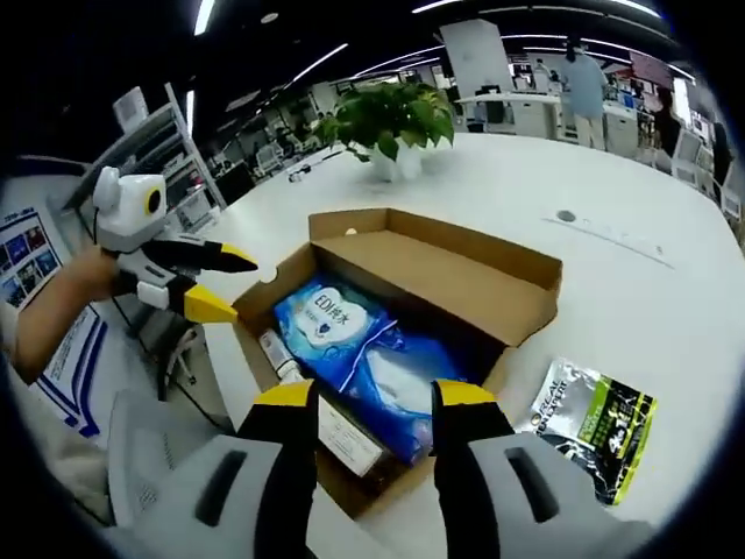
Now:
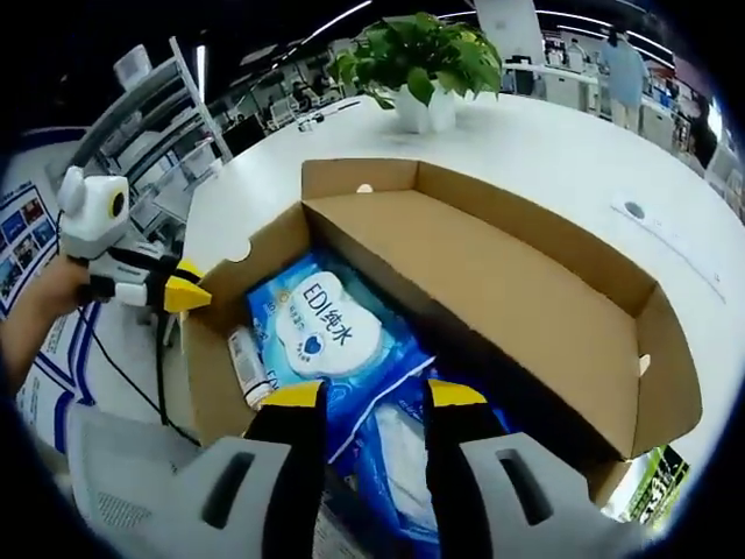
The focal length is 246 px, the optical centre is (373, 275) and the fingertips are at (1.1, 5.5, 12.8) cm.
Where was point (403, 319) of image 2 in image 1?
[378, 305]
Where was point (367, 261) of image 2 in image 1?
[356, 274]
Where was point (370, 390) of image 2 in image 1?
[362, 344]
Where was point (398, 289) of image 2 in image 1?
[377, 289]
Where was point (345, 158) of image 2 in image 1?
[336, 211]
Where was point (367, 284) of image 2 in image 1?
[356, 290]
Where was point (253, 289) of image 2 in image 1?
[277, 303]
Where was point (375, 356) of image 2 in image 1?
[363, 327]
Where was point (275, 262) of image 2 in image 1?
[293, 284]
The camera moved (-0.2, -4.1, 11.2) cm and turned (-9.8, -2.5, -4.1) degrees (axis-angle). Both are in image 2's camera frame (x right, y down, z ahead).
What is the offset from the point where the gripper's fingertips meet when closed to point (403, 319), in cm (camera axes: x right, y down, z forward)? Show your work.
In image 1: (378, 305)
Lens distortion: small
Corrected for the turn = (378, 305) rotated by (9.8, 2.5, 4.1) degrees = (388, 263)
Parallax in y = 263 - 319 = -56 px
Pixels from centre = 263 - 275 = -12 px
Depth = (focal length × move down - pixels from centre × move ahead) / parallax = (246 × (-4.1) - (-12) × 11.2) / (-56) = (-1008.6 - (-134.4)) / (-56) = -874.2 / (-56) = 15.6 cm
Right of the camera = (x - centre x) × depth / focal length = (403 - 373) × 15.6 / 246 = 1.9 cm
Down from the camera = (y - centre y) × depth / focal length = (319 - 275) × 15.6 / 246 = 2.8 cm
From the fingertips = (right, down, depth) - fingertips = (1.9, 2.8, 15.6) - (1.1, 5.5, 12.8) = (0.8, -2.7, 2.8) cm
Would closing now pinch that exact spot? no
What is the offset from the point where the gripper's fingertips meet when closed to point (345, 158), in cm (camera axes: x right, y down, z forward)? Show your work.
In image 1: (336, 211)
Lens distortion: small
Corrected for the turn = (336, 211) rotated by (9.8, 2.5, 4.1) degrees = (351, 162)
Parallax in x = 351 - 345 = 6 px, too small to triangulate
Estimated depth ≈ 22.7 cm
Right of the camera ≈ -2.9 cm
Down from the camera ≈ -11.7 cm
From the fingertips = (right, down, depth) - fingertips = (-2.9, -11.7, 22.7) - (1.1, 5.5, 12.8) = (-4.0, -17.2, 9.9) cm
Would closing now pinch that exact spot? no
